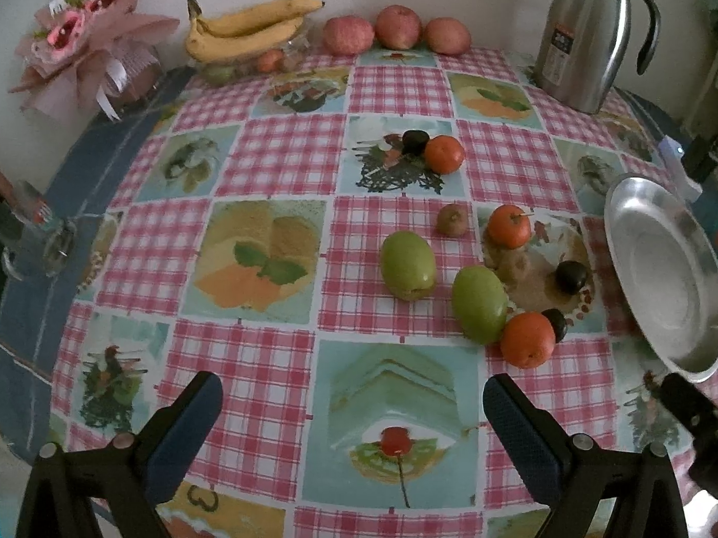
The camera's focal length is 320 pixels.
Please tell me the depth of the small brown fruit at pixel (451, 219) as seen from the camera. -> 0.230 meters
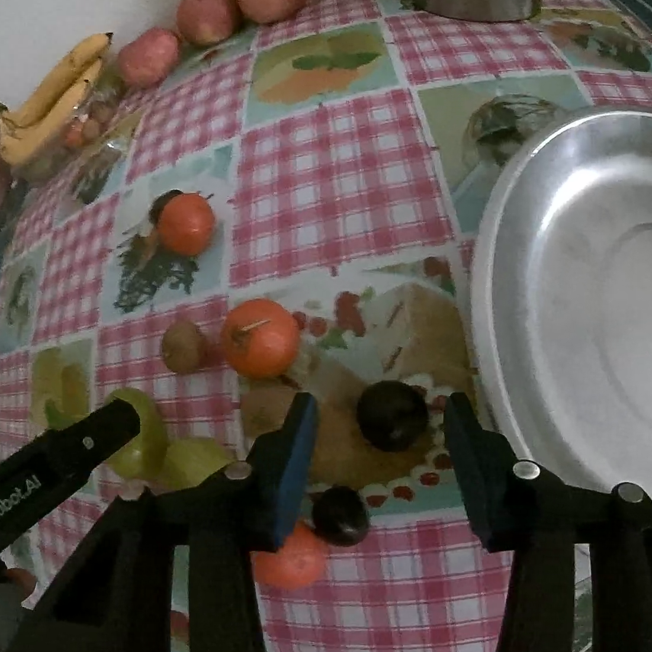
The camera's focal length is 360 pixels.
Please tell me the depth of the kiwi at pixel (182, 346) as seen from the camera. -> 0.161 meters
